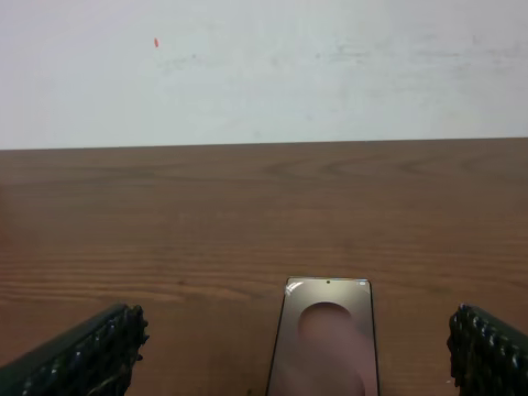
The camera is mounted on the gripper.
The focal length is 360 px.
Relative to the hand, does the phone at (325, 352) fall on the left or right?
Right

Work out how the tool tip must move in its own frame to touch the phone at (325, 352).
2.1 centimeters to the right, then 15.0 centimeters down, then 11.9 centimeters forward

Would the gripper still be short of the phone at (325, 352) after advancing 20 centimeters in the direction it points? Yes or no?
No

